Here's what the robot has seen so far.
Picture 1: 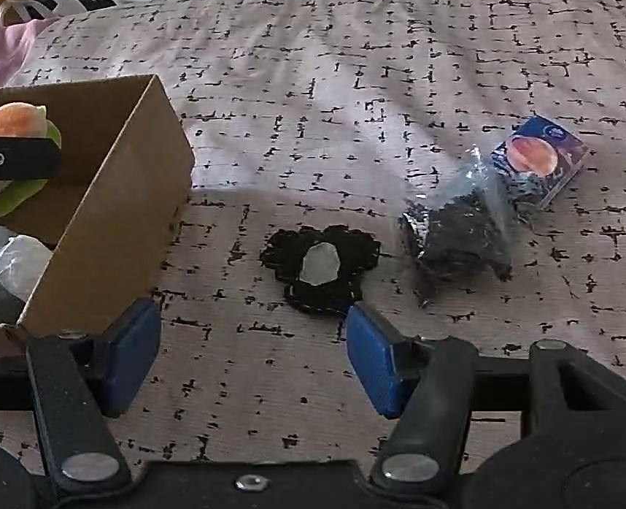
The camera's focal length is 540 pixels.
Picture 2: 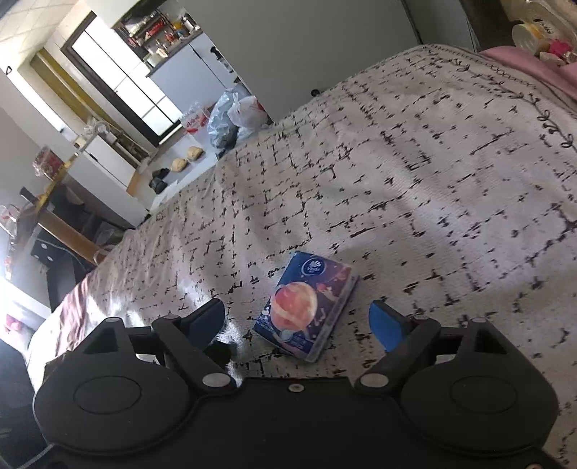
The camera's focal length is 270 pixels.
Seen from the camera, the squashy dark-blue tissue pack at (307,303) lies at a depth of 18 centimetres.
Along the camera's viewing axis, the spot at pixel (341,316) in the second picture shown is 18 centimetres out.
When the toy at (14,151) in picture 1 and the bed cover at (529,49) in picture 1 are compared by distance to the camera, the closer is the toy.
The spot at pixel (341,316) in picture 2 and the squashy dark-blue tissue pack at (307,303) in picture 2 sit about 3 centimetres from each other.
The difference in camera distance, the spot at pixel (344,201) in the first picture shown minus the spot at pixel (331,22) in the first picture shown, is -16 centimetres.
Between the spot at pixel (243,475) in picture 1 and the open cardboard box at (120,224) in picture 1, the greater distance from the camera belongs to the open cardboard box at (120,224) in picture 1.
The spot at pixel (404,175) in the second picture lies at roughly 21 centimetres from the camera.
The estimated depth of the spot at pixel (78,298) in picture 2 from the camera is 53 centimetres.
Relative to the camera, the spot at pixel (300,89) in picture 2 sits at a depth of 119 centimetres.
